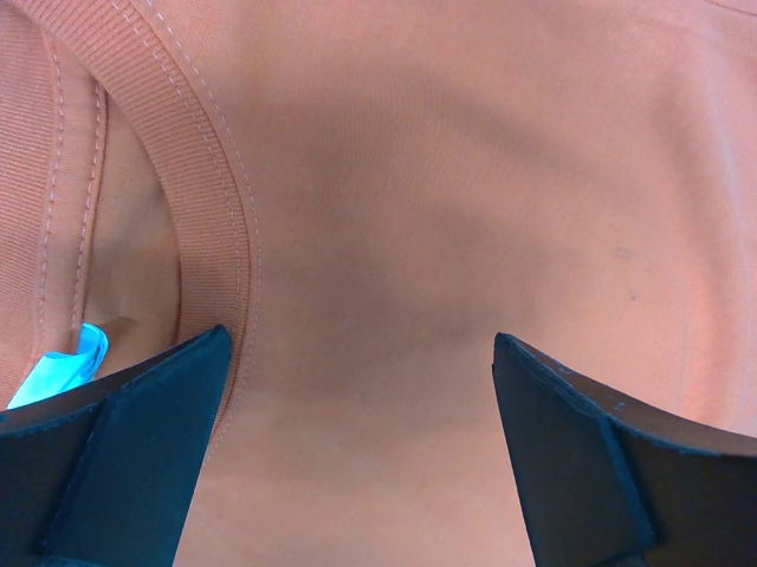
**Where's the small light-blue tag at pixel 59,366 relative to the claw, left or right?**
left

